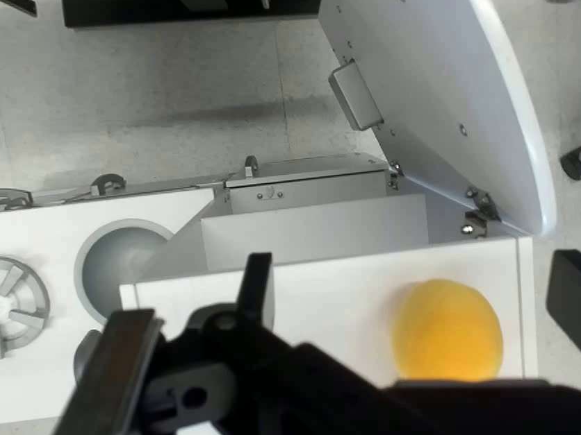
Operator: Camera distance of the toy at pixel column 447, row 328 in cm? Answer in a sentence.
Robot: The toy at pixel column 447, row 328 appears at a camera distance of 26.7 centimeters.
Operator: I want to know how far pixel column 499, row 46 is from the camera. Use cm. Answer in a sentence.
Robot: The distance from the camera to pixel column 499, row 46 comes out to 24.4 centimeters.
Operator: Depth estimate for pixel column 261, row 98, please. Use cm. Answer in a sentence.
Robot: From the viewpoint of this photo, pixel column 261, row 98 is 111.9 centimeters away.
